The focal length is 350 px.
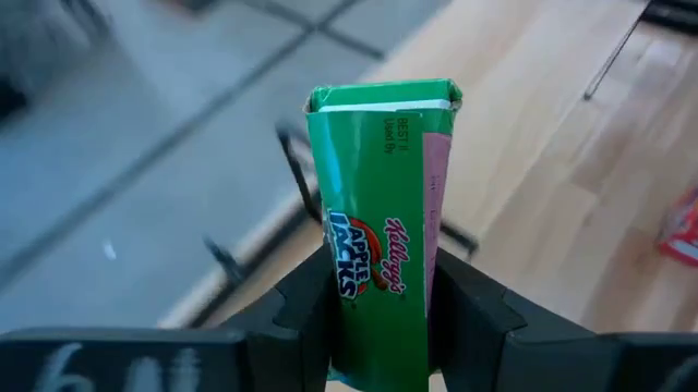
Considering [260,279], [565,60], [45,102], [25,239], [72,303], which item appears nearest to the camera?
[565,60]

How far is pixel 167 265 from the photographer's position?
145.3 cm

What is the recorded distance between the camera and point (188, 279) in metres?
1.409

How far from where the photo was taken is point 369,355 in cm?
8.0

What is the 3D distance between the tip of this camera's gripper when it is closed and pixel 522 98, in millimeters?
314

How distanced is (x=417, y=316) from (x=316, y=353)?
0.023 metres

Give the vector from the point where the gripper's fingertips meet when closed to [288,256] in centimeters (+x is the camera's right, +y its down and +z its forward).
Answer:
(-9.1, 5.5, 34.5)

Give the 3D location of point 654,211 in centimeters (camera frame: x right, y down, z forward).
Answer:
(37.1, 1.6, 42.6)

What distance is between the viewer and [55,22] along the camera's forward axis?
2384 mm

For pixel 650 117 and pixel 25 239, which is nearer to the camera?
pixel 650 117

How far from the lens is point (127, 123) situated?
6.338ft

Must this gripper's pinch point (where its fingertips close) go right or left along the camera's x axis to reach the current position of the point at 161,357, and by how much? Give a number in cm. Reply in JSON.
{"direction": "left", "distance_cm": 2.9}

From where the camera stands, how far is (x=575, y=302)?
1.262 feet

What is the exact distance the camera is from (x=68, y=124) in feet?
6.499

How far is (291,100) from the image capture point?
1.861m

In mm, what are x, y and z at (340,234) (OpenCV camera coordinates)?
(-2, 8, 76)

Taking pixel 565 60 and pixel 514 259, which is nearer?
pixel 565 60

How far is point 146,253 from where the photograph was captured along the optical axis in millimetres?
1494

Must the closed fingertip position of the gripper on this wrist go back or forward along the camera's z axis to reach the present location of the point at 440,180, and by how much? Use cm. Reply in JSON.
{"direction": "back", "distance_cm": 3.6}

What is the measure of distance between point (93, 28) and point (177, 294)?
87.18 inches

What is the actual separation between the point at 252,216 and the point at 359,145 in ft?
4.951

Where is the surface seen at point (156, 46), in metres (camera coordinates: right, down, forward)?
(-1.266, -0.993, 2.273)

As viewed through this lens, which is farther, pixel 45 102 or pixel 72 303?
pixel 45 102

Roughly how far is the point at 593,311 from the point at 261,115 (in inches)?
67.63

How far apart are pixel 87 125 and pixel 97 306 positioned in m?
1.111

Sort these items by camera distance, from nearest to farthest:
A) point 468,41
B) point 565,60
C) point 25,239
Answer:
1. point 565,60
2. point 468,41
3. point 25,239

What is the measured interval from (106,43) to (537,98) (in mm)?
2888
